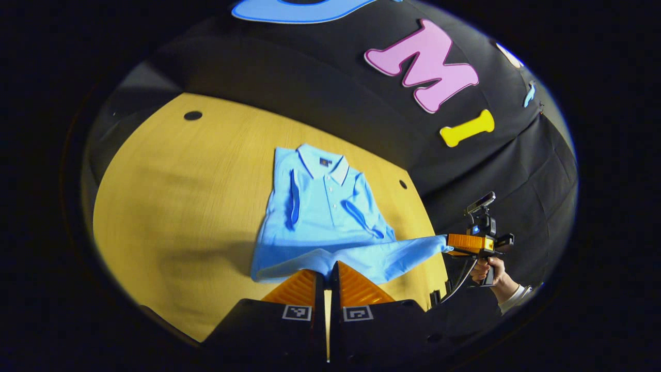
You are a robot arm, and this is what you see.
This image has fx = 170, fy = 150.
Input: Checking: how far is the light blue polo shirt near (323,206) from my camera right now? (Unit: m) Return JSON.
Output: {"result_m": 0.366}
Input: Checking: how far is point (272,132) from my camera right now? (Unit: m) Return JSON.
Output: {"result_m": 0.425}
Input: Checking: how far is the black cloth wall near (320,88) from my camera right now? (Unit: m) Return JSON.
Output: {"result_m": 0.352}
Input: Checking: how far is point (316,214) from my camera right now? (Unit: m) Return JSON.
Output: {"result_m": 0.343}
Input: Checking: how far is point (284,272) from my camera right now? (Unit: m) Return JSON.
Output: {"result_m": 0.139}
